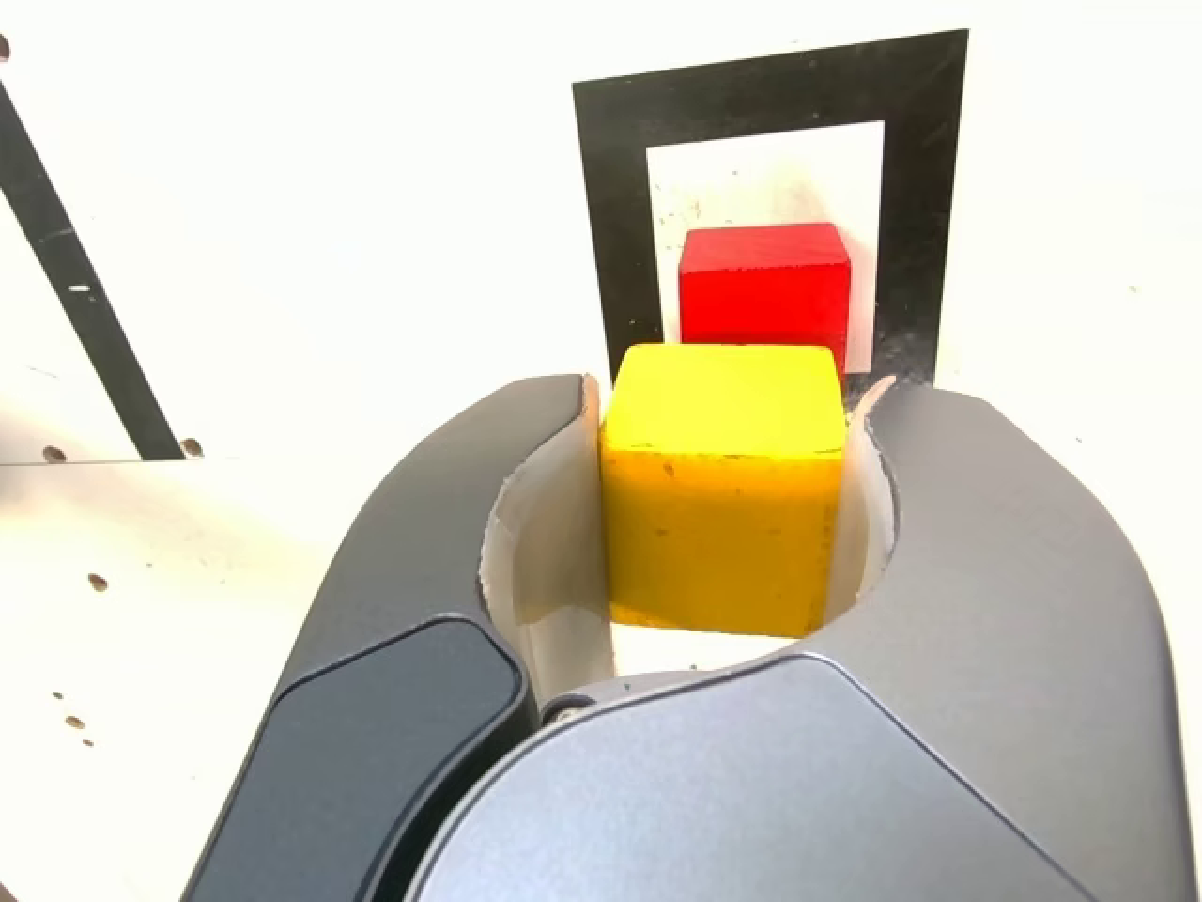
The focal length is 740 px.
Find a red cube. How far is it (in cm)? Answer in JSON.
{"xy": [757, 282], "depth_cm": 16.7}
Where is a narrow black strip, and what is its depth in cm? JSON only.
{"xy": [123, 371], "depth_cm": 26.4}
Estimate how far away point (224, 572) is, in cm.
30.9
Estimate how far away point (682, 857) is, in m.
0.05
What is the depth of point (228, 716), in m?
0.36
